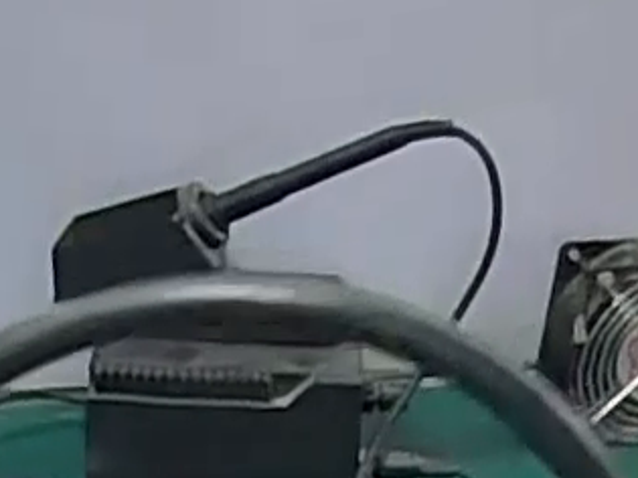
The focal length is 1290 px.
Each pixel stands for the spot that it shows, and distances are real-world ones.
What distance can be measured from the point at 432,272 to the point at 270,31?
0.263 meters

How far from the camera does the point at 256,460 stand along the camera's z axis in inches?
25.91

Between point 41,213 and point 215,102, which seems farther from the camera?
point 41,213

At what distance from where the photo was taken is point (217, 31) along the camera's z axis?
0.496 meters

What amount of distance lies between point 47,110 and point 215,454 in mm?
205

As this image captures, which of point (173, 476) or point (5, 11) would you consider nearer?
point (5, 11)

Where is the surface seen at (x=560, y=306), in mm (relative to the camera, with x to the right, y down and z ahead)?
(141, 40, 763)

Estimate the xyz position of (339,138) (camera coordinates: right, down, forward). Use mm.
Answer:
(10, -50, 642)

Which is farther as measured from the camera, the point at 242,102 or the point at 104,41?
the point at 242,102

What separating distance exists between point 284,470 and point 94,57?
0.832 feet

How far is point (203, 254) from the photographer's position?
2.247ft

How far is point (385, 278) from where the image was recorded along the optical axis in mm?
728

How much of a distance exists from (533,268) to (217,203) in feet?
0.666

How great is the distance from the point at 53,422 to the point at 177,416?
0.114 meters

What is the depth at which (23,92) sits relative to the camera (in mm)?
539

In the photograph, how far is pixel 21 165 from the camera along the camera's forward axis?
0.600m

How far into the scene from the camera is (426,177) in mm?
677

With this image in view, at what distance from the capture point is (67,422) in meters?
0.742

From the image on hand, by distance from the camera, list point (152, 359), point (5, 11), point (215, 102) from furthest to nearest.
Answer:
1. point (152, 359)
2. point (215, 102)
3. point (5, 11)

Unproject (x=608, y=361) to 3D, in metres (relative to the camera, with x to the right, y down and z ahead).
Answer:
(0.169, 0.072, 0.760)

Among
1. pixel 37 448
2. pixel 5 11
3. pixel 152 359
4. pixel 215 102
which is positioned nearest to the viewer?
pixel 5 11

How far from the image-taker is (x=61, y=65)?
1.698 ft
